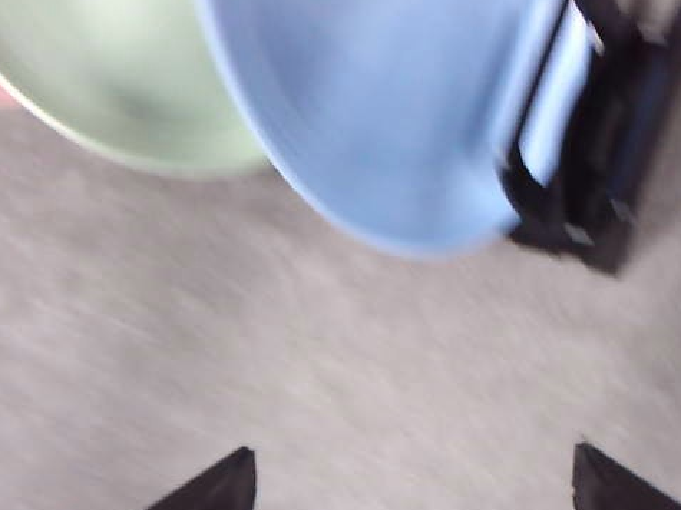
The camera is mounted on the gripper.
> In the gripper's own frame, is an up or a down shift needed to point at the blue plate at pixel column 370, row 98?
The gripper should go up.
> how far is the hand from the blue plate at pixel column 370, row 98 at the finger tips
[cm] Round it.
My estimate: 20 centimetres.
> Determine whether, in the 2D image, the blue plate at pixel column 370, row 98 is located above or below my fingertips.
The blue plate at pixel column 370, row 98 appears above the fingertips in the 2D image.
